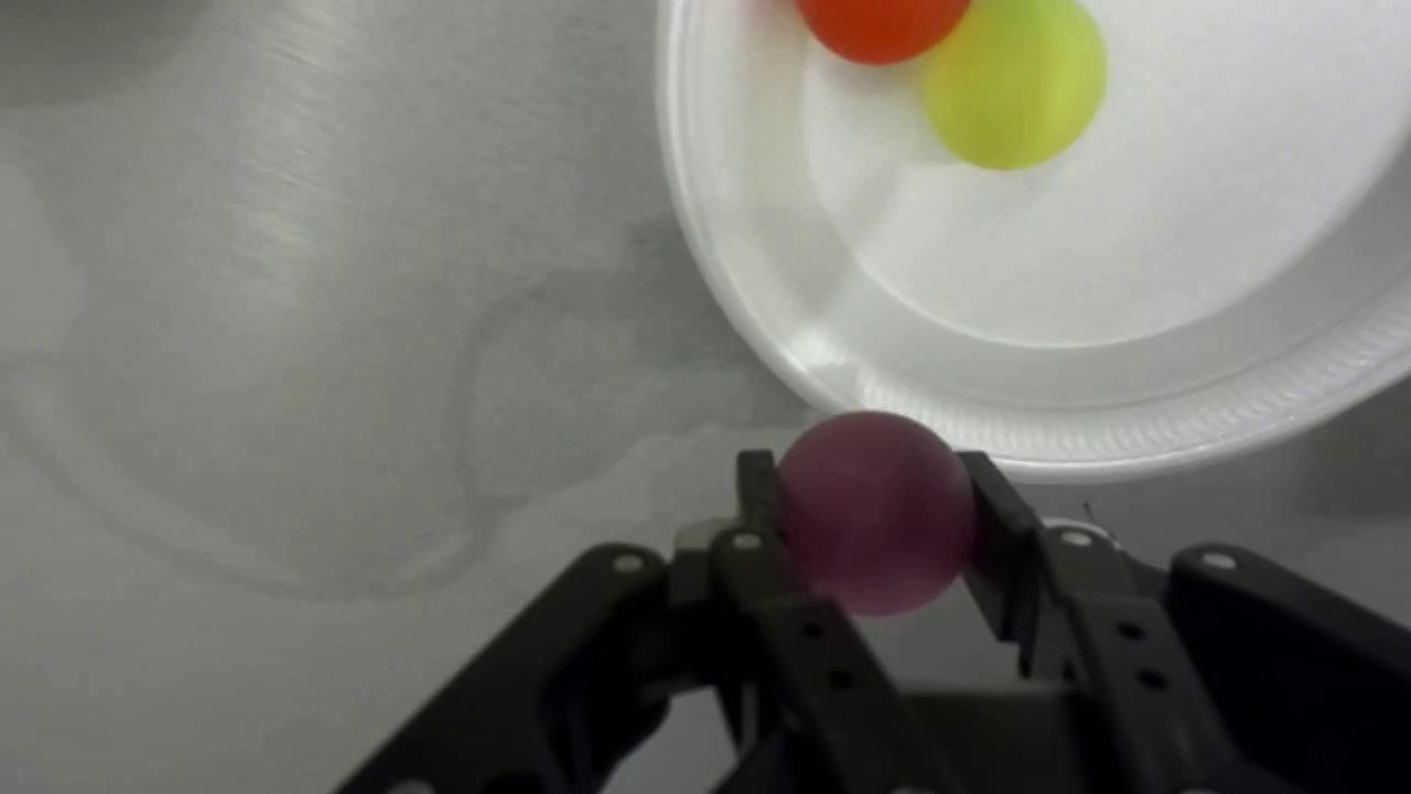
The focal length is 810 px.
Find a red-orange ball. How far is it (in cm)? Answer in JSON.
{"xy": [904, 34], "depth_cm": 16.8}
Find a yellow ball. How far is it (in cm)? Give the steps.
Pixel: (1016, 67)
Edges: (923, 84), (1105, 84)
Size in pixels = 1105 − 923 = 182 px
Actual size ≈ 3.9 cm
Depth = focal length × actual size / size in pixels = 810 × 3.9 / 182 = 17.4 cm
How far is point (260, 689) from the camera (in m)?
0.367
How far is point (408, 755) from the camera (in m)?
0.085
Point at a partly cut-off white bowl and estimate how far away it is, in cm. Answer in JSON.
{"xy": [1119, 310], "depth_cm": 23.6}
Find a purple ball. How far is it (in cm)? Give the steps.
Pixel: (874, 481)
Edges: (873, 413), (883, 614)
Size in pixels = √((883 − 873)² + (614 − 413)²) = 201 px
Actual size ≈ 3.6 cm
Depth = focal length × actual size / size in pixels = 810 × 3.6 / 201 = 14.5 cm
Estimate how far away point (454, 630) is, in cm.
33.8
